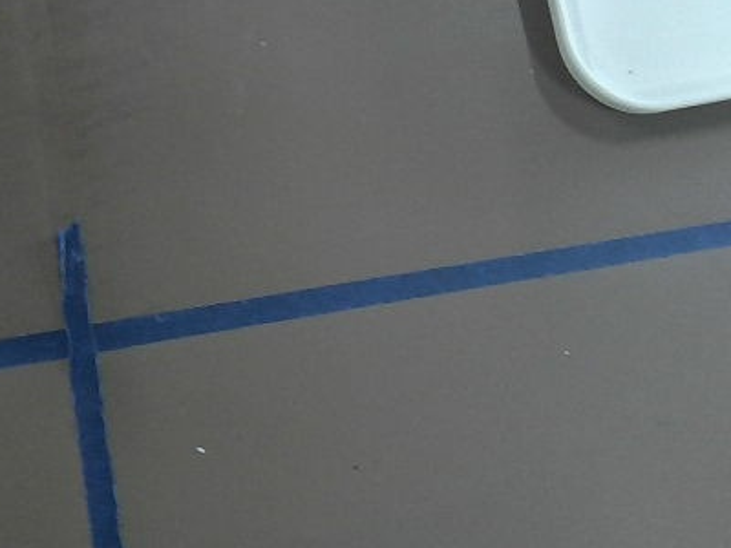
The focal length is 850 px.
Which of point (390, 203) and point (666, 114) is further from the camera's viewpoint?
point (666, 114)

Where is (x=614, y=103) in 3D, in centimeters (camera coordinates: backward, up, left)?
(-32.2, 6.5, -9.5)

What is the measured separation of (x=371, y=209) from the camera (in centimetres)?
31.1

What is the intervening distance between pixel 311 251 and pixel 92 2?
11.6 centimetres

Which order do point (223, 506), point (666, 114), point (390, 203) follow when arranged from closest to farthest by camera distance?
point (223, 506)
point (390, 203)
point (666, 114)

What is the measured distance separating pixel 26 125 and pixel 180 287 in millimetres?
76

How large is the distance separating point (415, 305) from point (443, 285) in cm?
1.3

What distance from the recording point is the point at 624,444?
31.9 cm

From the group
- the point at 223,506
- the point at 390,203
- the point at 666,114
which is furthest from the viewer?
the point at 666,114

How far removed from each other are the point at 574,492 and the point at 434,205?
118mm

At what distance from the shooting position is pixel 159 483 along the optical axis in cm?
28.8

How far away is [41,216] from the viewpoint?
0.954 feet

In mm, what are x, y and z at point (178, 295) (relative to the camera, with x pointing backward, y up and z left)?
(-296, -7, 65)

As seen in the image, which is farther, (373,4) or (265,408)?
(373,4)

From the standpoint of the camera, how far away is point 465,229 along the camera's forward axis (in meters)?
0.317

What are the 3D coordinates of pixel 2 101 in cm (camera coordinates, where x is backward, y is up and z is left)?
(-29.3, 5.9, 12.4)

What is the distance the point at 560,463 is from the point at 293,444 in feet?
0.326

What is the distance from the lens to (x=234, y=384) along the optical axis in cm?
29.6

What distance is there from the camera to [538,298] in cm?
31.9

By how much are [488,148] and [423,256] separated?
0.161 feet

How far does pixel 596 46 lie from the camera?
0.331 m

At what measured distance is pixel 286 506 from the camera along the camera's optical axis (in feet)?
0.967

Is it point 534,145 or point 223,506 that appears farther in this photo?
point 534,145
